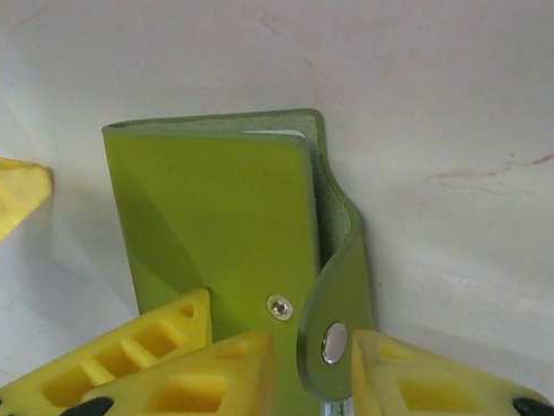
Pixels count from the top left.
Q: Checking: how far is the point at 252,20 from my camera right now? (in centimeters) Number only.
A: 12.1
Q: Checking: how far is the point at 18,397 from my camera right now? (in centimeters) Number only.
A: 9.4
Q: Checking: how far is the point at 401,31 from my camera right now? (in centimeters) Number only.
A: 10.2
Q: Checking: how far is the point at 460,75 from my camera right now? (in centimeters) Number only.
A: 9.8
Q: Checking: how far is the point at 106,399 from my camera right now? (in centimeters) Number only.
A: 6.7
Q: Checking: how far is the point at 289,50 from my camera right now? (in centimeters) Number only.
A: 11.8
